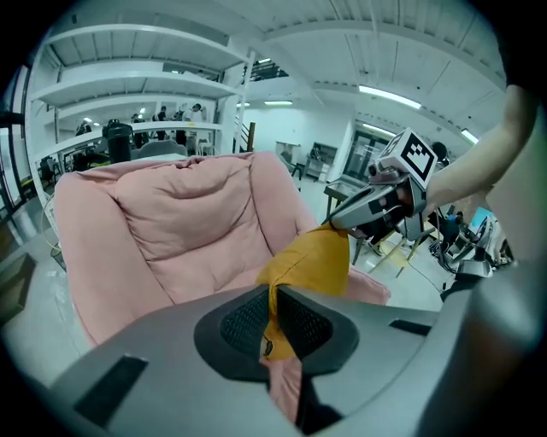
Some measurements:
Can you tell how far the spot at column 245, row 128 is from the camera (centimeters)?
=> Maybe 438.3 centimeters.
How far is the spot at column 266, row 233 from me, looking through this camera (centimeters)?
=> 46.5 centimeters or so.
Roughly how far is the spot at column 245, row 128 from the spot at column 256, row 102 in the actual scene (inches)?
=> ~58.8 inches
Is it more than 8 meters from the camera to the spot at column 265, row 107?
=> nope
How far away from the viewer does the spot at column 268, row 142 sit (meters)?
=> Maybe 4.903 meters.
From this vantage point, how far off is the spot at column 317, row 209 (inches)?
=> Approximately 95.0 inches.
